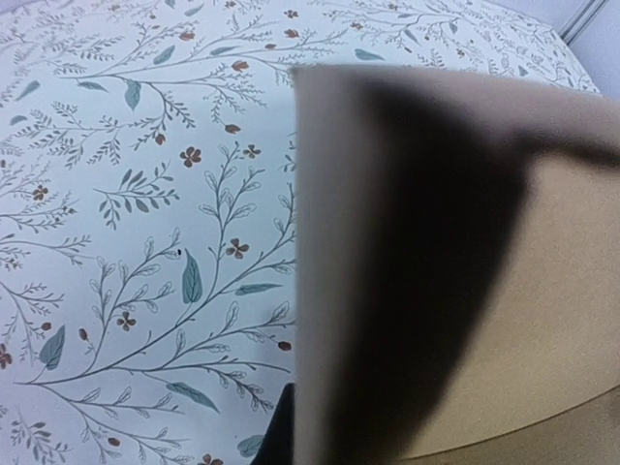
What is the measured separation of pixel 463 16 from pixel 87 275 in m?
0.556

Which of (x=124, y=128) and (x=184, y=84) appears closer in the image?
(x=124, y=128)

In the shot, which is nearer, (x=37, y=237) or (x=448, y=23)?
(x=37, y=237)

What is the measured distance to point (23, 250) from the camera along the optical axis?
18.1cm

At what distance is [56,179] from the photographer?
8.05 inches

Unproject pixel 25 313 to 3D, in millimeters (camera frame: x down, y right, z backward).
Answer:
(59, -195, -167)

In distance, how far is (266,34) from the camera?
0.964 ft

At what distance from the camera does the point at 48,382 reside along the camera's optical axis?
0.508ft

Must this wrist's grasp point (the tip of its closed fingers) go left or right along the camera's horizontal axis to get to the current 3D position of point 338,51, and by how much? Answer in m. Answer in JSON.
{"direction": "right", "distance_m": 0.031}

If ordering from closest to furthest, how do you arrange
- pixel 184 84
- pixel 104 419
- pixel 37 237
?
pixel 104 419 → pixel 37 237 → pixel 184 84

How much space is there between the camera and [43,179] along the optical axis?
202mm

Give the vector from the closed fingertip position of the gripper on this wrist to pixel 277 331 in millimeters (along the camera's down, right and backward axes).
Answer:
(12, -19, -104)

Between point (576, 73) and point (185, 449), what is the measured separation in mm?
765

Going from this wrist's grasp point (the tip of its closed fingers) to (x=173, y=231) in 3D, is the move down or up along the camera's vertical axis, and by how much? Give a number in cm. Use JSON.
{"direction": "up", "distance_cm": 5.0}

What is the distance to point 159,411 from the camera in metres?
0.166

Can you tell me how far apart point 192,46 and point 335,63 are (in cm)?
14.0

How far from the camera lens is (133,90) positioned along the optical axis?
244mm

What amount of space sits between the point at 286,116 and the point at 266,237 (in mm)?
104

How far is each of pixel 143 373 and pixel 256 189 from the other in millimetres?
144

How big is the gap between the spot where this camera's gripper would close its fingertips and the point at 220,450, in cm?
12.0

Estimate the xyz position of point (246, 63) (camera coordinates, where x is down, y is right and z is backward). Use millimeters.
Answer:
(-150, -55, -273)

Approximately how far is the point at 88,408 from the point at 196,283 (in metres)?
0.113

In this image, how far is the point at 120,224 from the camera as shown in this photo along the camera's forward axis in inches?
7.98

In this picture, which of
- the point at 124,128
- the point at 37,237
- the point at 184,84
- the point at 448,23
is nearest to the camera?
the point at 37,237

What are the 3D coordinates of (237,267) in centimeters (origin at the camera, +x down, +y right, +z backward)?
(2.6, -4.4, -20.7)

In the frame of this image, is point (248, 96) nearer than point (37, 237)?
No

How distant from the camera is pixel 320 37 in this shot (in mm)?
304
